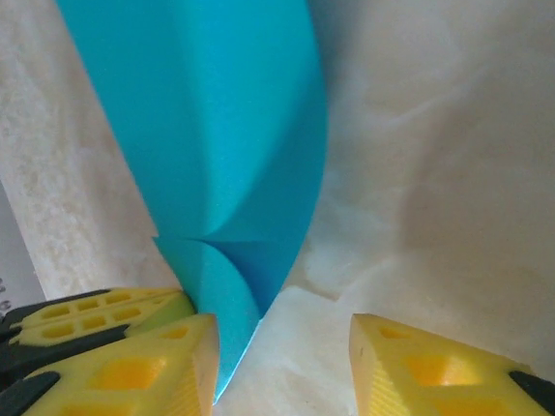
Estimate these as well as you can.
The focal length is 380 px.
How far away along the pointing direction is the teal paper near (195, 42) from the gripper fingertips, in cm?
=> Something like 4.1 centimetres.
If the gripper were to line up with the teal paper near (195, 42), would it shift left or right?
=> Looks like left.
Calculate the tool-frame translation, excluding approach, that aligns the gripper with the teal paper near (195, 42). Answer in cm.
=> Go 2.4 centimetres to the left and 6.4 centimetres up.
